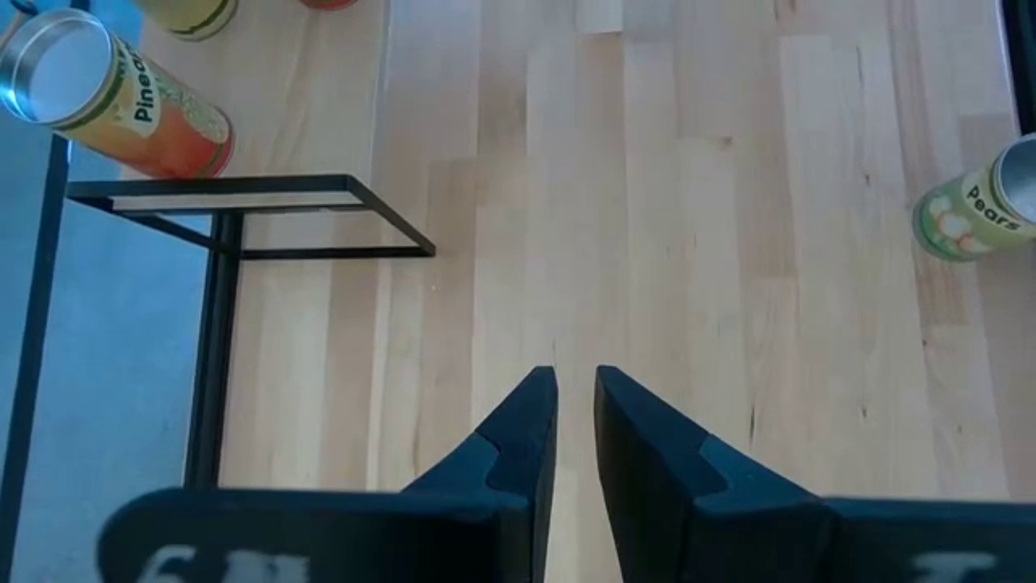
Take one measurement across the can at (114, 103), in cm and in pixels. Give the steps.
Real size ~ 6.1 cm
Edges: (95, 149), (137, 53)
Apparent size = sqrt((137 - 95)**2 + (149 - 53)**2) = 105 px
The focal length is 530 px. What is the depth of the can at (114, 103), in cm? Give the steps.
Depth = focal length * real size / apparent size = 530 * 6.1 / 105 = 30.8 cm
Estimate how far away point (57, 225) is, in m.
1.56
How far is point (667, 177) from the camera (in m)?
0.48
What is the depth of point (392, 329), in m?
0.49
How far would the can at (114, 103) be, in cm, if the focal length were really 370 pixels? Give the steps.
Depth = focal length * real size / apparent size = 370 * 6.1 / 105 = 21.5 cm
